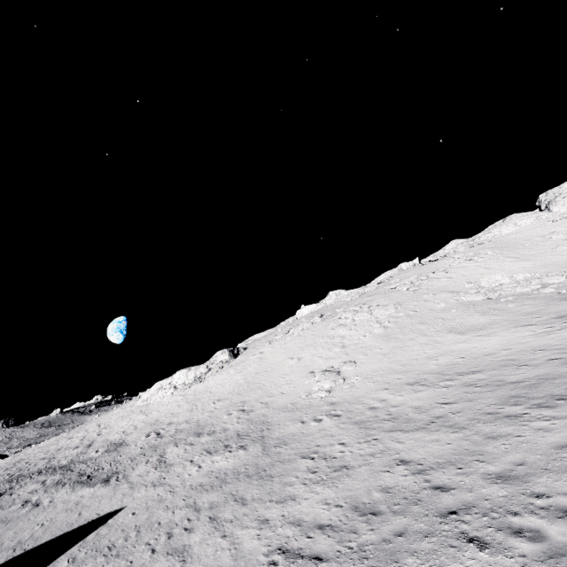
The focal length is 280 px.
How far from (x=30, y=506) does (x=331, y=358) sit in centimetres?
2237

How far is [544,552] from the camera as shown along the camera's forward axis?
5.70 meters

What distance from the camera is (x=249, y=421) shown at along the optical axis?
20.1 metres

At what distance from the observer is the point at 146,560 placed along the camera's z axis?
32.2 ft

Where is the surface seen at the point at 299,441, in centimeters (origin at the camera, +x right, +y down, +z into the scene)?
(87, 844, 1513)

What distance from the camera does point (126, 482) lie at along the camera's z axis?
652 inches

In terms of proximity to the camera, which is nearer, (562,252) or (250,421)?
(250,421)

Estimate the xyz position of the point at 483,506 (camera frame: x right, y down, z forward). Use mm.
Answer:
(5156, 5750, 7316)

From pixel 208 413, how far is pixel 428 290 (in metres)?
27.7

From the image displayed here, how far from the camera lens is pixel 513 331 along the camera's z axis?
19109 millimetres

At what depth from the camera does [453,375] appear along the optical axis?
16484 mm

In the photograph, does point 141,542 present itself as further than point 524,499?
Yes

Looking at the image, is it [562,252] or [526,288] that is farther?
[562,252]

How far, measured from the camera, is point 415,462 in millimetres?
10164

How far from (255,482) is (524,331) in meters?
18.9

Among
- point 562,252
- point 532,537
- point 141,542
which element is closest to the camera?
point 532,537

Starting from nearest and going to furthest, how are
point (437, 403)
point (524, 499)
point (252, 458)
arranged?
1. point (524, 499)
2. point (437, 403)
3. point (252, 458)

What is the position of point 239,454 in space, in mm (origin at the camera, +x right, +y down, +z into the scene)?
(-2480, 9644, 16031)

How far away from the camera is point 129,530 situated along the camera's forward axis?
11.9 metres

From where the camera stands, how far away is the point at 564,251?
111ft

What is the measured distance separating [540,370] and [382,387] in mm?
7985

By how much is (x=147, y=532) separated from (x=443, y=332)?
22.6 metres

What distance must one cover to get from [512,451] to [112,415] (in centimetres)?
4739
